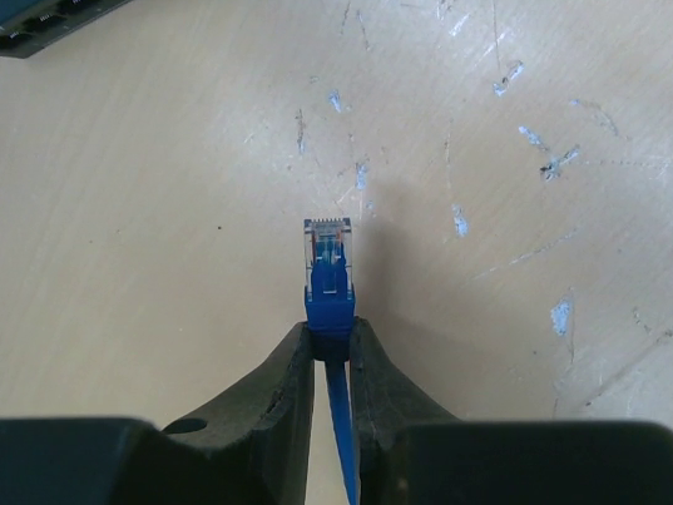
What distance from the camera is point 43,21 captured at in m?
0.16

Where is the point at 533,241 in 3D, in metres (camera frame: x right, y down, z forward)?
(0.054, -0.003, 0.135)

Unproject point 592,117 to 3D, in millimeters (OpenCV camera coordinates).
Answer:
(64, -34, 122)

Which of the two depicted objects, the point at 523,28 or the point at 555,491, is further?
the point at 523,28

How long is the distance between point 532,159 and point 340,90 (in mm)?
56

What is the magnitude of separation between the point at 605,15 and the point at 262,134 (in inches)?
3.78

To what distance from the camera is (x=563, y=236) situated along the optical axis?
13.2 centimetres

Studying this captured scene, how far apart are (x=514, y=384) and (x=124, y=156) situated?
148 mm

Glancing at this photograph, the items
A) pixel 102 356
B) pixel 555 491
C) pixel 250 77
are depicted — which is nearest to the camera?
pixel 555 491

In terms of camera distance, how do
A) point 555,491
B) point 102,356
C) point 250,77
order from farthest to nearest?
point 102,356
point 250,77
point 555,491

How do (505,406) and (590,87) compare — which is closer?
(590,87)

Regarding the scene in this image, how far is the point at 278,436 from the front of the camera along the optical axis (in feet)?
0.24

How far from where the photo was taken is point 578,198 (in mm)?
128

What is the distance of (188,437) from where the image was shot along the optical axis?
0.221 feet

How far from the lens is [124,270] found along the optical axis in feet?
0.61

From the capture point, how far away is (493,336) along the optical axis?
5.75 inches

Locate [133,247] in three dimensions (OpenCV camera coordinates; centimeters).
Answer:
(-7.4, -0.2, 18.2)

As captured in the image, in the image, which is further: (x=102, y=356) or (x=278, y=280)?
(x=102, y=356)

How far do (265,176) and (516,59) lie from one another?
0.08 meters

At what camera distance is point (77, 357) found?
0.21 metres

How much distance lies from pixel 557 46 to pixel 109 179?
14.8 cm

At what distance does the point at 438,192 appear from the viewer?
0.460 feet

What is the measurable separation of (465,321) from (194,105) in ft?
0.35
